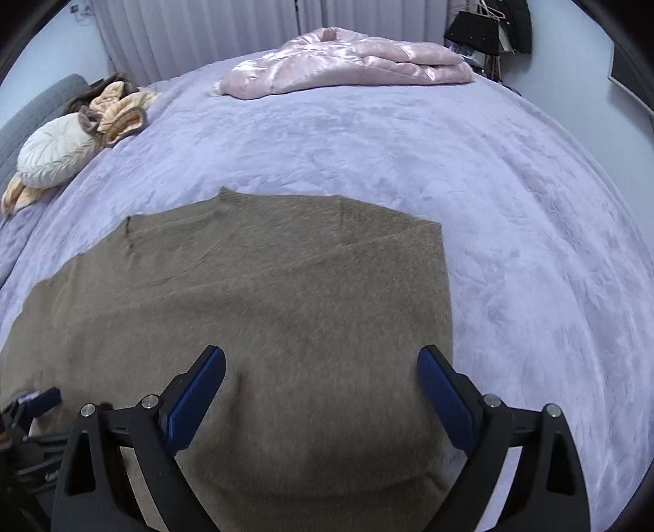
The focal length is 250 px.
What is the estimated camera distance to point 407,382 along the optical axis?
11.9cm

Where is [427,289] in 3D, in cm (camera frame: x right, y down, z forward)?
(6.6, 0.6, 14.4)

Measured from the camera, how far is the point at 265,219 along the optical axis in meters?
0.189

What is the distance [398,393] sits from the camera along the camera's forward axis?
117mm

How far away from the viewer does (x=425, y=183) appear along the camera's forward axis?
0.659 feet

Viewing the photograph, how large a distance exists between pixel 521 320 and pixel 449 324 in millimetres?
67

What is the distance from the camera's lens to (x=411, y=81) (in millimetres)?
364

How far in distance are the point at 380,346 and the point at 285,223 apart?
11.1 centimetres

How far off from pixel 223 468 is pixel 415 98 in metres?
0.492

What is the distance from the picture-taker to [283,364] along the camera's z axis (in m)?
0.133

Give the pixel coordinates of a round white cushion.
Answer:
(53, 153)

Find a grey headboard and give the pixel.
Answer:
(24, 119)

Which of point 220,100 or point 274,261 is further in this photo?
point 220,100

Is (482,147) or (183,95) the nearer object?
(482,147)

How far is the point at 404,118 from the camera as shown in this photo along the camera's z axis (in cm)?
26.2

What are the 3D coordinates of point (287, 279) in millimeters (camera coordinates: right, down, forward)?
(-21, 0, 160)

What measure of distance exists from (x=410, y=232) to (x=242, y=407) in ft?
0.509

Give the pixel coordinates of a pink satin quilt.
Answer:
(348, 61)

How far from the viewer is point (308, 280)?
0.157 metres

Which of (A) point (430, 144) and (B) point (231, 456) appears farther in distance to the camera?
(A) point (430, 144)
